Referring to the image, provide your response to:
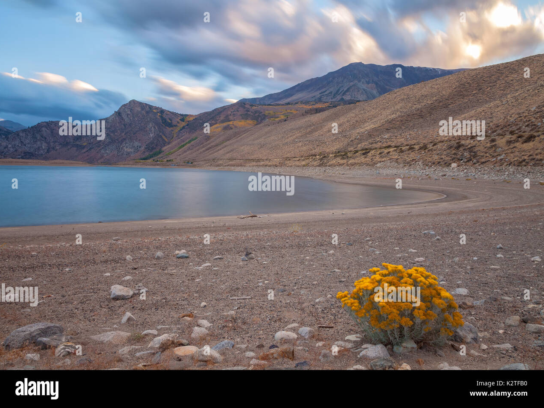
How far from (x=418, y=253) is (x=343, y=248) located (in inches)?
83.8

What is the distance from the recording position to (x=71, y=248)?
1021cm

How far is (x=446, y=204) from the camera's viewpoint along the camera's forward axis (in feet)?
66.5

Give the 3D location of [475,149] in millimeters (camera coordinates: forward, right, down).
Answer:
(41664, 28452, -7609)

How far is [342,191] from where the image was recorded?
118 ft

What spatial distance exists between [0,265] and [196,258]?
5285mm

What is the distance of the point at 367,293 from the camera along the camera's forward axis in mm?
3829

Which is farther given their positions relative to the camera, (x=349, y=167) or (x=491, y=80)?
(x=491, y=80)

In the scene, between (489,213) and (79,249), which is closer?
(79,249)

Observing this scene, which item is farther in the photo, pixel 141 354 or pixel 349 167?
pixel 349 167

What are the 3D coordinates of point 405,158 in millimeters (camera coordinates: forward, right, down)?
(52246, 23396, -8046)

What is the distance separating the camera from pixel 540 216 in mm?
13012

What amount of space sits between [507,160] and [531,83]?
125ft

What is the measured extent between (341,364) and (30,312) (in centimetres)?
526

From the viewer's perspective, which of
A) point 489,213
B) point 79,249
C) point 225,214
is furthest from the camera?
point 225,214

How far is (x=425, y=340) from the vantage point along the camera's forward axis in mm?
3725

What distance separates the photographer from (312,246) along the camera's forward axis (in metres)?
9.76

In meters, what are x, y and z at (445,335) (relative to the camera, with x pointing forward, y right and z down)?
(3.53, 2.05, 1.56)

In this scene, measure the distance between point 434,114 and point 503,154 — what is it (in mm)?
42977

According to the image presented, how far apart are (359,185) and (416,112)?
50.0m

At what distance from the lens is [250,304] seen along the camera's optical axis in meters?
5.35

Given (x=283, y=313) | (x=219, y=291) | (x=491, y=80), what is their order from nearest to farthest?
(x=283, y=313), (x=219, y=291), (x=491, y=80)

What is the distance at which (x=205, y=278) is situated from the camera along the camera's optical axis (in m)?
6.89
